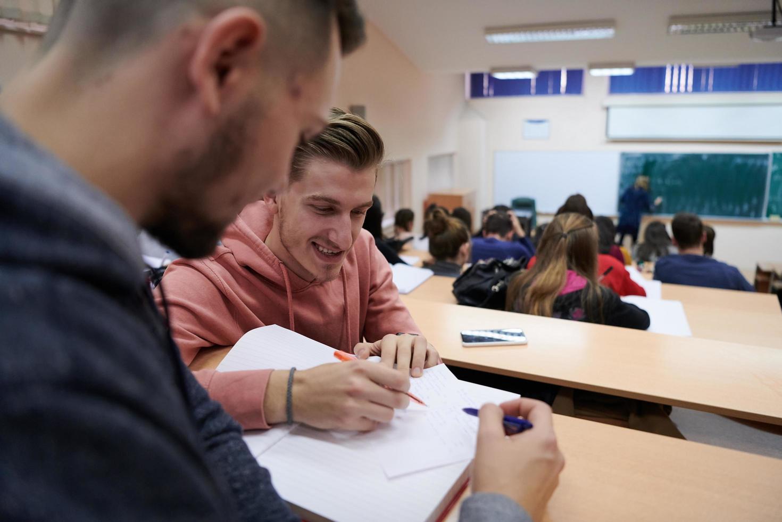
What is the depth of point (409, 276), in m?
3.09
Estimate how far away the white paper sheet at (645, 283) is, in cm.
326.0
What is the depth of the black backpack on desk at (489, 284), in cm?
269.9
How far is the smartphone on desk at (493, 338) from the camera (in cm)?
182.3
